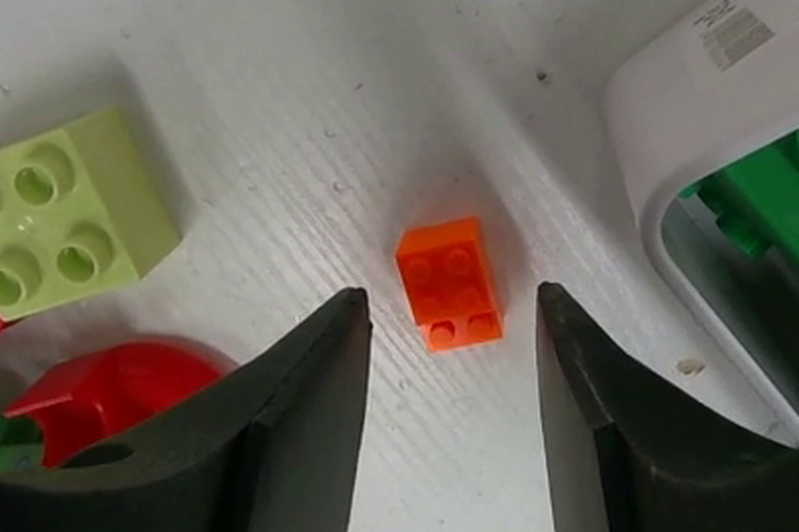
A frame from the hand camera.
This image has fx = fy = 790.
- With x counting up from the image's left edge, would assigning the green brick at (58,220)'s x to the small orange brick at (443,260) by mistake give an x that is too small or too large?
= too small
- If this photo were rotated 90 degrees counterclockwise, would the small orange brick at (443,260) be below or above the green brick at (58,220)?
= above
